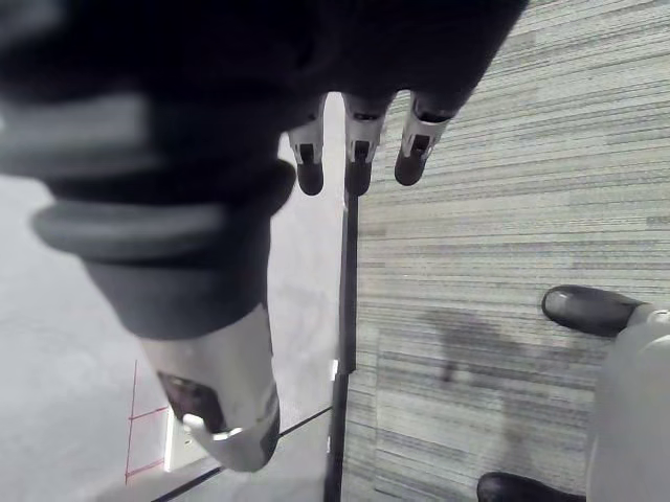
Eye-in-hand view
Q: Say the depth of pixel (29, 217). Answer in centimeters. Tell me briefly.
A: The distance from the camera to pixel (29, 217) is 26.9 cm.
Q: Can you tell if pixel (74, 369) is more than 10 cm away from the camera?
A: yes
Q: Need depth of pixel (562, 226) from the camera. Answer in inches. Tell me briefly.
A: Measured from the camera, pixel (562, 226) is 22.7 in away.
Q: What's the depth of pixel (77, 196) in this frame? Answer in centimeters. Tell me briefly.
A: Pixel (77, 196) lies at roughly 4.6 cm from the camera.
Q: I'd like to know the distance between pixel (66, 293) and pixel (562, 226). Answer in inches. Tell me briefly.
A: Pixel (66, 293) and pixel (562, 226) are 29.1 in apart.
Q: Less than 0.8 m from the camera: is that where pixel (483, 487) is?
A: yes
